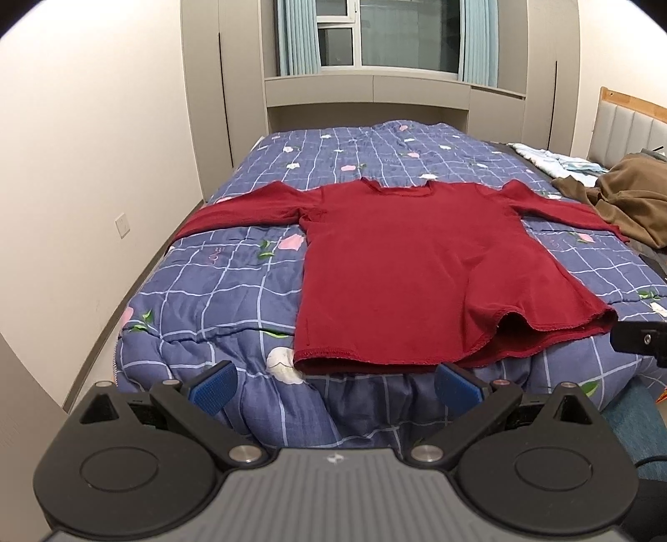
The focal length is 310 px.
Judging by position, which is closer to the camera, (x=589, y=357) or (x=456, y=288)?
(x=589, y=357)

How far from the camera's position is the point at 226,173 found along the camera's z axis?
1.950 m

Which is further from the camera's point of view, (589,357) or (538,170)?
(538,170)

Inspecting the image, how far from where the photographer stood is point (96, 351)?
3.173 ft

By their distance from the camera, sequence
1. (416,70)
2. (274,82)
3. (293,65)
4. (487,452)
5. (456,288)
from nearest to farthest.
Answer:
(487,452) < (456,288) < (274,82) < (293,65) < (416,70)

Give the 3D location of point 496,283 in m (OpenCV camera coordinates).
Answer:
(0.189, -0.006, 0.330)

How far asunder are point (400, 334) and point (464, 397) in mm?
188

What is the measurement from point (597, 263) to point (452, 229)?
0.923 ft

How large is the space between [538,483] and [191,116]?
2266mm

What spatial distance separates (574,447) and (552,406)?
0.074 ft

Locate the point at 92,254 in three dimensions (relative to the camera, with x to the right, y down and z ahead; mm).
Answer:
(-987, -136, 961)

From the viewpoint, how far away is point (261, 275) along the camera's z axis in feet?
1.321

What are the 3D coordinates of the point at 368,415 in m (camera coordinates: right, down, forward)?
(0.031, 0.120, 0.276)

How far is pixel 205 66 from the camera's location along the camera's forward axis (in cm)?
147.7

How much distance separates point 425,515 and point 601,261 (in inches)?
23.10

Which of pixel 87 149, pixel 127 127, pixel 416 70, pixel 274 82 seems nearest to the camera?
pixel 87 149

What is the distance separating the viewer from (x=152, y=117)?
1.273 m

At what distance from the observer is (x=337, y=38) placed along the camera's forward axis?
6.180 feet

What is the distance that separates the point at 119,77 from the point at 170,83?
0.517m

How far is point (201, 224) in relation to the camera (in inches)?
21.01

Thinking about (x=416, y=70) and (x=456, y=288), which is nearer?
(x=456, y=288)

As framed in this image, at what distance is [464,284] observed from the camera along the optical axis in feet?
1.159

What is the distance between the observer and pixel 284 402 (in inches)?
10.00
